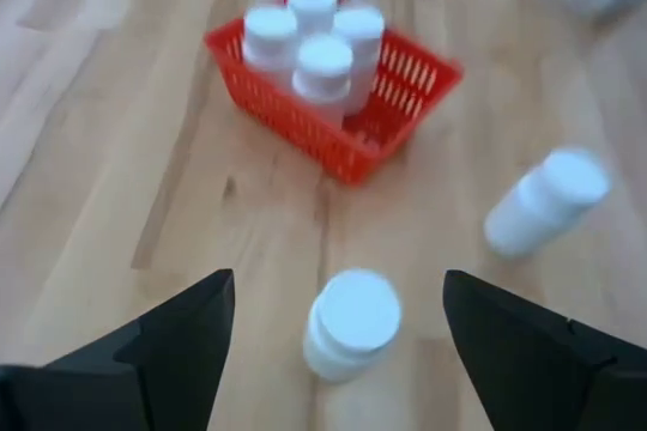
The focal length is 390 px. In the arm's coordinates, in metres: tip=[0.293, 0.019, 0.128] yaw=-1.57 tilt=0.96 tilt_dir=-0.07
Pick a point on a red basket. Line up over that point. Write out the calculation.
Red basket: at (416, 78)
Where the gripper would land: (305, 384)
Gap right in the image ≈ 0.078 m
Gap up in the image ≈ 0.204 m
Image right, in the arm's axes = (cos(yaw), sin(yaw)) = (cos(-1.57), sin(-1.57)) = (0.001, -1.000)
Image up, in the arm's axes = (-sin(yaw), cos(yaw)) = (1.000, 0.001)
Move = gap right × image right + gap up × image up = 0.078 × (0.001, -1.000) + 0.204 × (1.000, 0.001) = (0.204, -0.078) m
Target = tip + move = (0.293, 0.019) + (0.204, -0.078) = (0.497, -0.059) m
Distance to move = √(0.204² + (-0.078)²) = 0.218 m
Lined up to begin with (within 0.02 m)? 0.218 ≥ 0.02, so no
